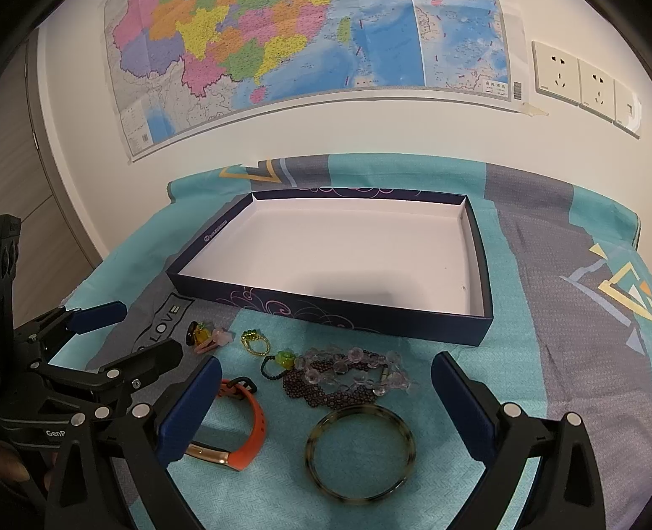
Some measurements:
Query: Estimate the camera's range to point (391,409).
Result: 5.2 in
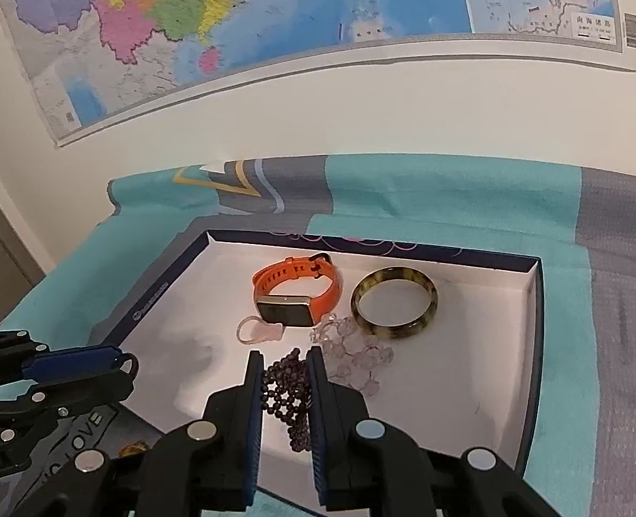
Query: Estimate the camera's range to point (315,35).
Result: 11.6 in
